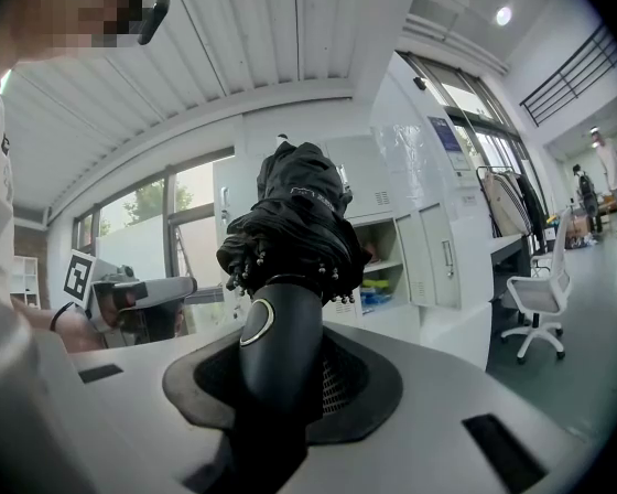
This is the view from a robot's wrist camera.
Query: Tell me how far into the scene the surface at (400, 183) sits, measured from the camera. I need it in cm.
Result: Roughly 82.2 cm.
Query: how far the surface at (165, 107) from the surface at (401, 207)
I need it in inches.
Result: Roughly 86.3 in.
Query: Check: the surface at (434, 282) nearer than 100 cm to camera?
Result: Yes.
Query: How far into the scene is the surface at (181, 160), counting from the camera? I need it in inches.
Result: Roughly 54.6 in.
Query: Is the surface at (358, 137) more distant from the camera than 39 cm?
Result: Yes.
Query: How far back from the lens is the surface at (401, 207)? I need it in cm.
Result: Roughly 79.9 cm.
